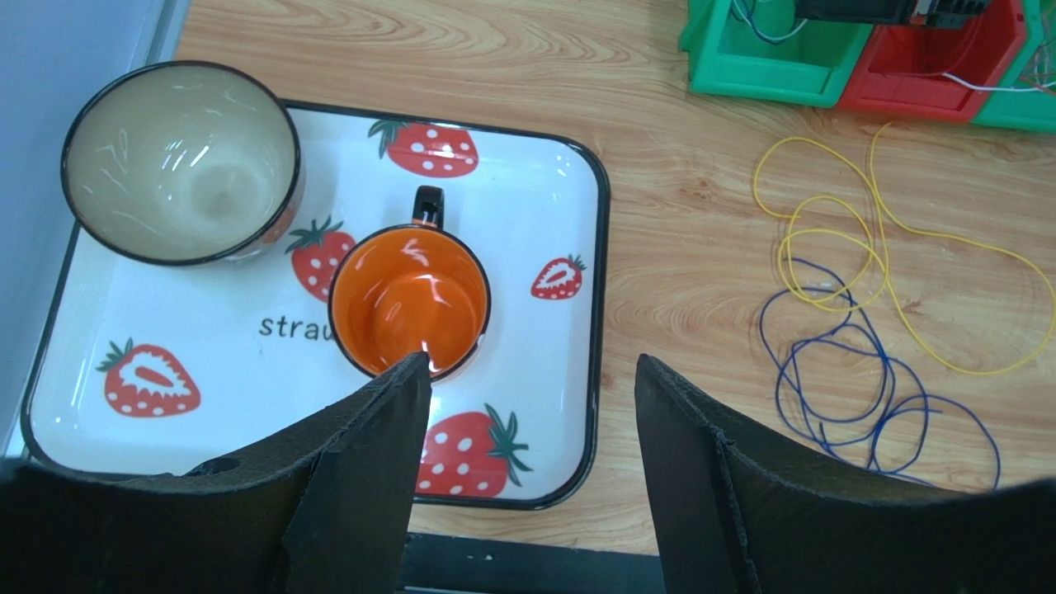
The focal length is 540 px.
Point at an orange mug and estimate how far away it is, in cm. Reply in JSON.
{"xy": [409, 297], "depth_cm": 36.7}
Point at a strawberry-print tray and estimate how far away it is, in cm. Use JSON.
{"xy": [570, 310], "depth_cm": 38.8}
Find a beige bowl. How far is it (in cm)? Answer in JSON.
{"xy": [180, 161], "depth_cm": 34.6}
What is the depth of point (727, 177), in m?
0.431
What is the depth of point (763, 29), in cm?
46.0
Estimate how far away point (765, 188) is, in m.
0.433
